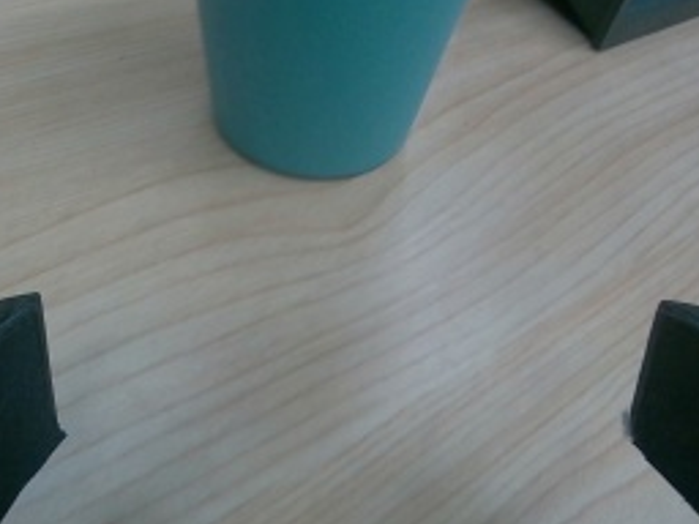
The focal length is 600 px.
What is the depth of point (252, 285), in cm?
14.3
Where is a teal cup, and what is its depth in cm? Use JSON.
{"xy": [326, 66], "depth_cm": 13.3}
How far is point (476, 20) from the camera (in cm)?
21.9
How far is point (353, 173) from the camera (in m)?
0.16
